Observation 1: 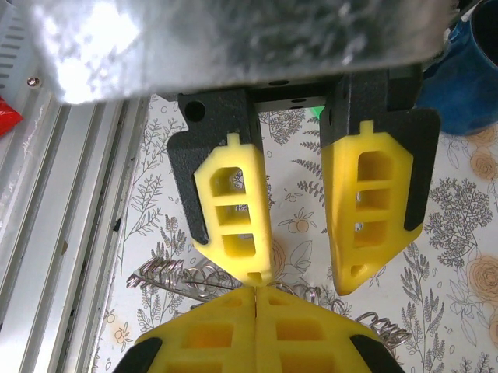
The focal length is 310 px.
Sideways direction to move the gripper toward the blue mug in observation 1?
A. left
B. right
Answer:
B
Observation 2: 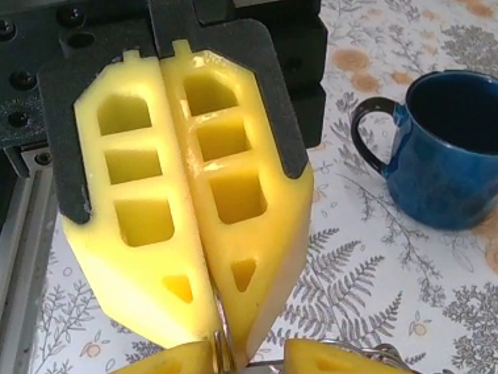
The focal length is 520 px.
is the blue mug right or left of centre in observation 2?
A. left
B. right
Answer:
B
